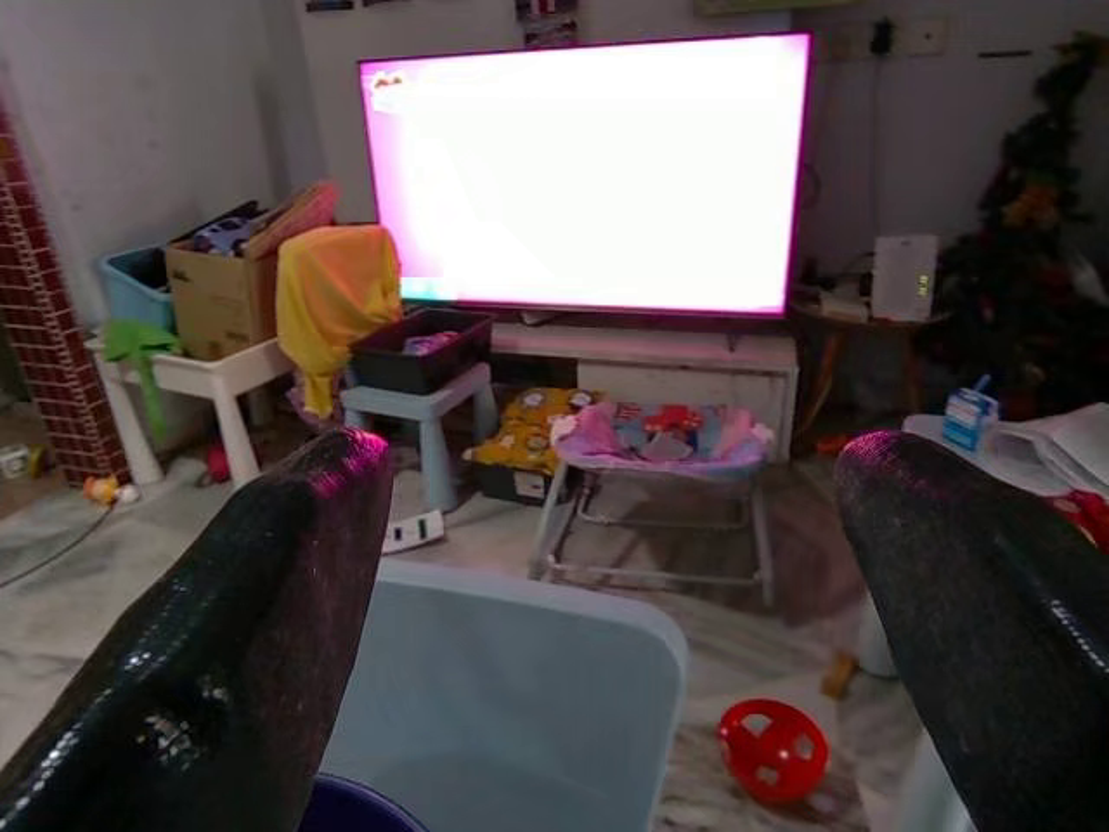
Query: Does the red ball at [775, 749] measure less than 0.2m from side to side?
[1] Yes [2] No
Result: [1] Yes
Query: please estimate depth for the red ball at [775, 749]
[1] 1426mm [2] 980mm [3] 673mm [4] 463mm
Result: [2] 980mm
